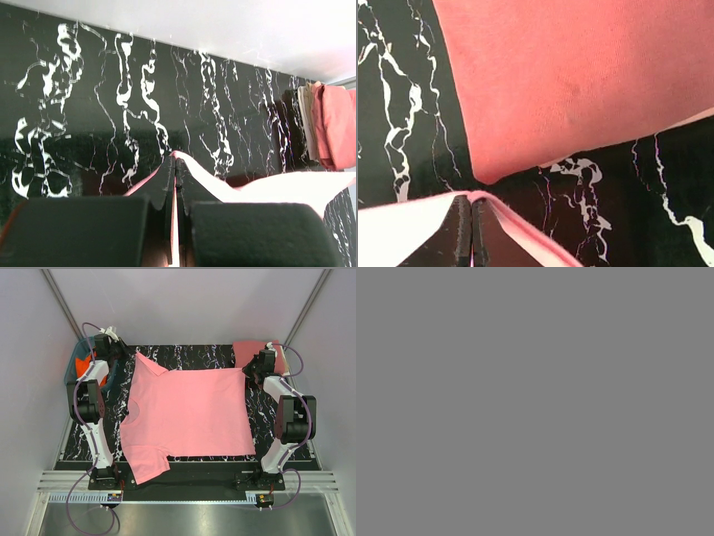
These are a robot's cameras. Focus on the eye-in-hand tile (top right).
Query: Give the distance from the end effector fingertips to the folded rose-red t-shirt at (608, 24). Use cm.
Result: Around 8.6 cm.
